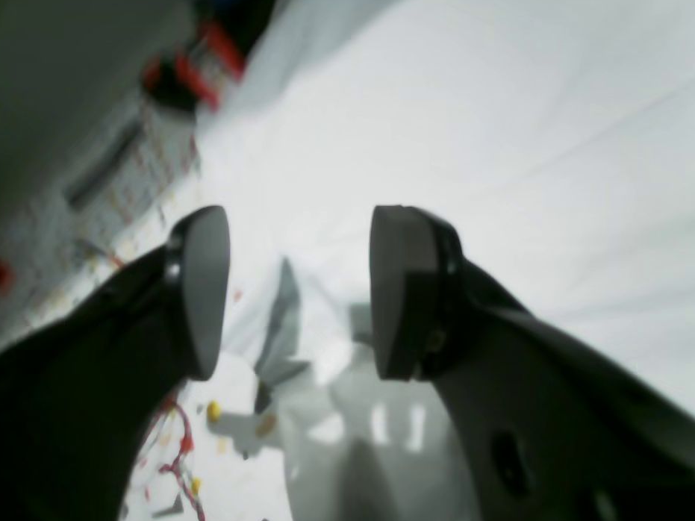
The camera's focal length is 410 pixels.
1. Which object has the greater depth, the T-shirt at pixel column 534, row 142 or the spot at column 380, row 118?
The spot at column 380, row 118 lies farther out.
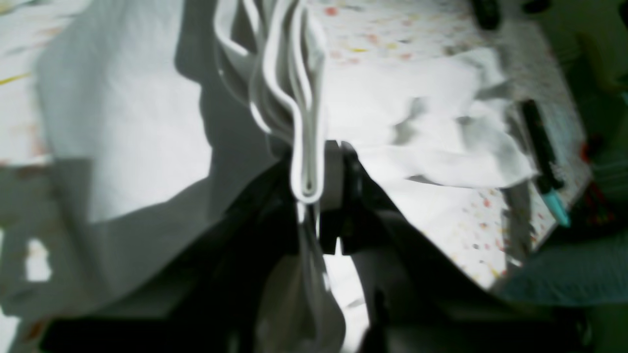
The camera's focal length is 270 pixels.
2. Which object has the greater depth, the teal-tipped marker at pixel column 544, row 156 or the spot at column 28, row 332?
The teal-tipped marker at pixel column 544, row 156 lies farther out.
